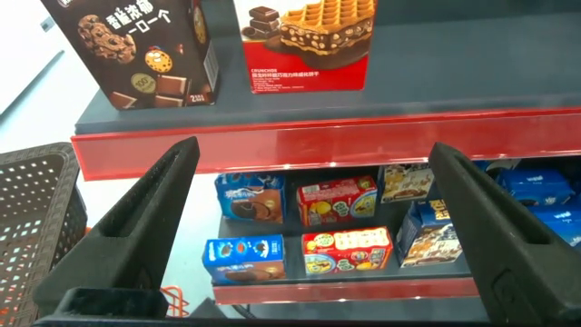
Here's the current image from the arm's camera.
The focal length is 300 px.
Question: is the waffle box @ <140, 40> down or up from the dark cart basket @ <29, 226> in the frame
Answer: up

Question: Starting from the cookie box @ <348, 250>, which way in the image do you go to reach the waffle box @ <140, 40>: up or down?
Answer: up

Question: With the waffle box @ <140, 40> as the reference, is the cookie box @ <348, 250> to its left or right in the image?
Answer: right

